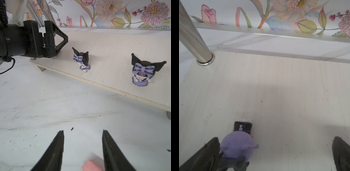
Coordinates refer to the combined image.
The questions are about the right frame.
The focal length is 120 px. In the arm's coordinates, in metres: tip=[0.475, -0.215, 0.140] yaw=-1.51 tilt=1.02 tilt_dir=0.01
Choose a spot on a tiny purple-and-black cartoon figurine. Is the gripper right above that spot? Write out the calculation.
Tiny purple-and-black cartoon figurine: at (237, 148)
Going straight down, the gripper lands at: (271, 148)
Offset right in the picture ≈ -0.037 m
Offset up in the picture ≈ -0.002 m
Picture right, in the arm's axes = (cos(yaw), sin(yaw)) = (cos(-1.51), sin(-1.51)) = (0.061, -0.998)
Picture up, in the arm's axes = (-sin(yaw), cos(yaw)) = (0.998, 0.061)
Move = offset right · picture right + offset up · picture up = -0.037 · (0.061, -0.998) + (-0.002) · (0.998, 0.061) = (-0.004, 0.037) m
Target = tip + move = (0.475, -0.215) + (-0.004, 0.037) = (0.471, -0.178) m
Length of the move = √((-0.004)² + 0.037²) = 0.037 m
Lined up (within 0.02 m)? 0.037 ≥ 0.02, so no
